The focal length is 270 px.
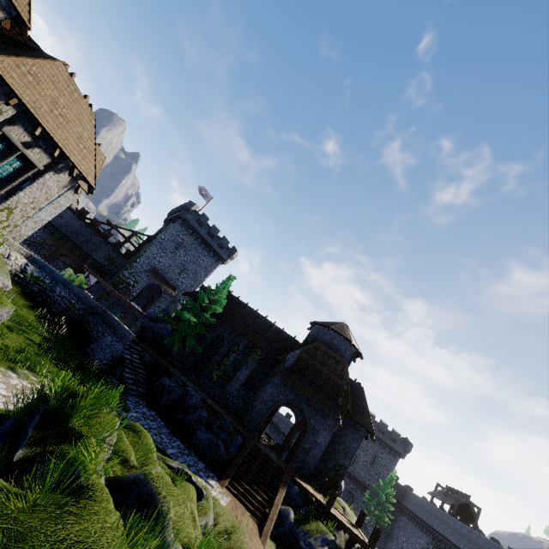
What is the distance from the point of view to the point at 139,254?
41.0 m

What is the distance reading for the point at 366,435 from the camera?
961 inches

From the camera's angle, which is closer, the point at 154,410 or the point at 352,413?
the point at 154,410

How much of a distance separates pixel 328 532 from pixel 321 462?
7.32 meters

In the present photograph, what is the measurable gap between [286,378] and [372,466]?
41.1 metres

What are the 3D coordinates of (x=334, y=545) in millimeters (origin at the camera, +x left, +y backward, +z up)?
(-3584, -16266, -16037)

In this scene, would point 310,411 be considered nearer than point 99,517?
No

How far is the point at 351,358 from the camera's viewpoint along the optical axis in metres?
27.6

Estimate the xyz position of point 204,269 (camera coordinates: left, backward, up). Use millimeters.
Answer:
(11556, -45375, 780)

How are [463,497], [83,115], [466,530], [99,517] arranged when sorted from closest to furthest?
1. [99,517]
2. [83,115]
3. [466,530]
4. [463,497]

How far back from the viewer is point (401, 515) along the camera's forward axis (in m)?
47.2

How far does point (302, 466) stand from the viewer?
20078 mm

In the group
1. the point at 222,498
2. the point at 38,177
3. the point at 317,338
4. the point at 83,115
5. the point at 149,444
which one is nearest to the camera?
the point at 149,444

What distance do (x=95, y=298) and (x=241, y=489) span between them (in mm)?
29894

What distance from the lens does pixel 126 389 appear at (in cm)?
1659

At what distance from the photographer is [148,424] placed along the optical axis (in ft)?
48.2

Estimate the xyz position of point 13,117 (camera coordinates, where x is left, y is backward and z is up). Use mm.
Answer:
(11924, -12531, 7186)

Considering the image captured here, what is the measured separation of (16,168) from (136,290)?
27.9 m

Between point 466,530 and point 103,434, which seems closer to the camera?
point 103,434

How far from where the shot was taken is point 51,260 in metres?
33.0

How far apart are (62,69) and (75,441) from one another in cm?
1774

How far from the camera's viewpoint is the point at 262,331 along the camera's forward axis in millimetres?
28078

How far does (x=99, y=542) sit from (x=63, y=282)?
1926cm
